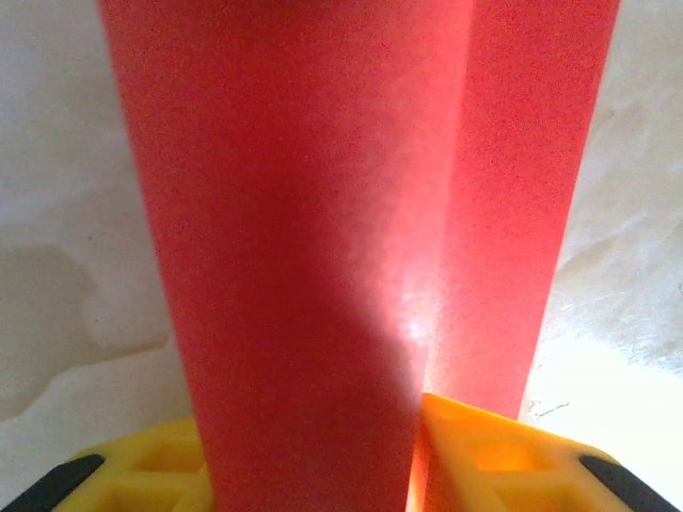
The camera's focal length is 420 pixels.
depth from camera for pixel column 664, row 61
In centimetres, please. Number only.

7.9

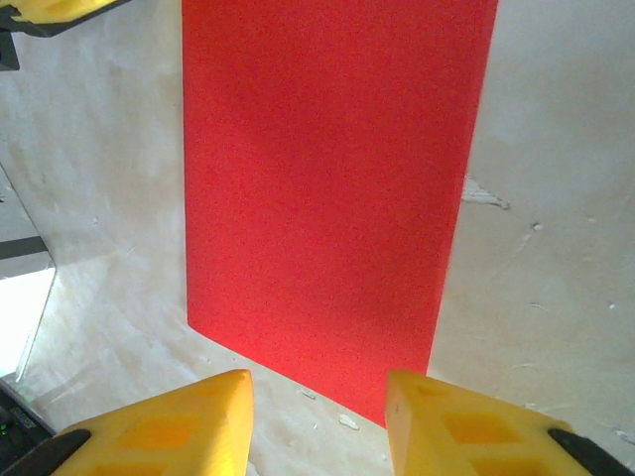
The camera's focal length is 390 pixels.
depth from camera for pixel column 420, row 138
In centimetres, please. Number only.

9.2

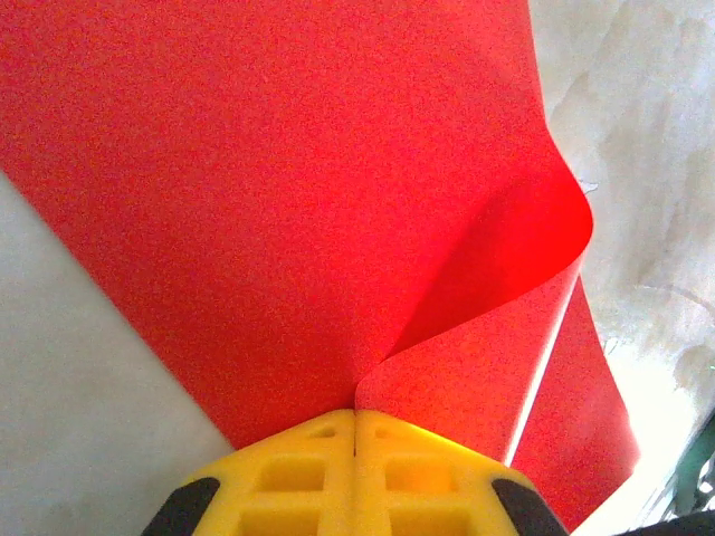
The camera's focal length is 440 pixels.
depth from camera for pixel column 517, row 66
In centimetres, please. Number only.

9.6

